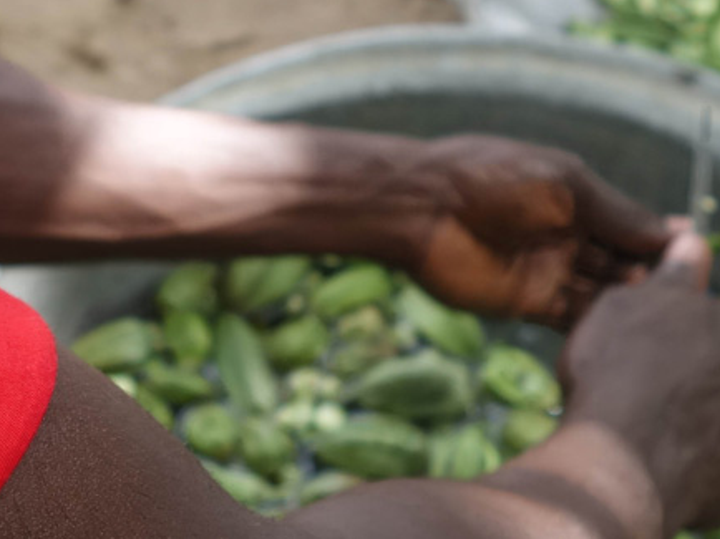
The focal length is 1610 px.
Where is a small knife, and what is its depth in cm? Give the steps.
Location: (702, 174)
Edge pixels: (700, 233), (705, 108)
Apparent size = sqrt((705 - 700)^2 + (233 - 108)^2) = 125 px
True size: about 6.3 cm
Distance from the camera = focal length * true size / apparent size = 1610 * 6.3 / 125 = 81.1 cm
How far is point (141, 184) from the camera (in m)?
0.700
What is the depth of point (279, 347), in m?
0.850
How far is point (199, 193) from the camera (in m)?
0.708
